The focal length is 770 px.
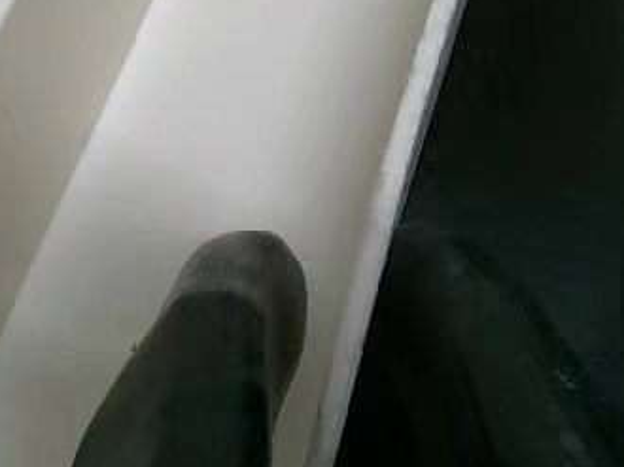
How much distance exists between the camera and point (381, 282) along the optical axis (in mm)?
82

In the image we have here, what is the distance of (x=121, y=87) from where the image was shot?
5.91 inches

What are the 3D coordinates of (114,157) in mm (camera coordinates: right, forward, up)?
(-38, 144, 14)

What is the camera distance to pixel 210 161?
5.53 inches

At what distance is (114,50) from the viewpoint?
0.496ft

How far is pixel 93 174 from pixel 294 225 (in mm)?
41

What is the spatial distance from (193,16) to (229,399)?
0.108 metres

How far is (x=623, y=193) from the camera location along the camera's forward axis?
0.413ft

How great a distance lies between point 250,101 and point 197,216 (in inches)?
0.99

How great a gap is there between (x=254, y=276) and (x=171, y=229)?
0.060 meters

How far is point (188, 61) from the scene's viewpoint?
5.91 inches

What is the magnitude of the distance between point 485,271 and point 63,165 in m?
0.092

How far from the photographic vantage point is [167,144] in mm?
143

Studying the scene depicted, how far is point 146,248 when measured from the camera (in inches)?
5.32

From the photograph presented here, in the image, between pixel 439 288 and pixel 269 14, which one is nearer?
pixel 439 288

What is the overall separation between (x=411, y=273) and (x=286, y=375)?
16 millimetres

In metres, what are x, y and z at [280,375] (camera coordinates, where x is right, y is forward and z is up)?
(-0.003, 0.077, -0.014)

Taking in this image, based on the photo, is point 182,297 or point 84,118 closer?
point 182,297

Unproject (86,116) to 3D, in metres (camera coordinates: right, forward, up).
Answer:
(-0.044, 0.146, 0.023)

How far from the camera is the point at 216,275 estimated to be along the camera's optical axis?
7.9 centimetres

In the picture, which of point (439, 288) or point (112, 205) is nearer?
point (439, 288)
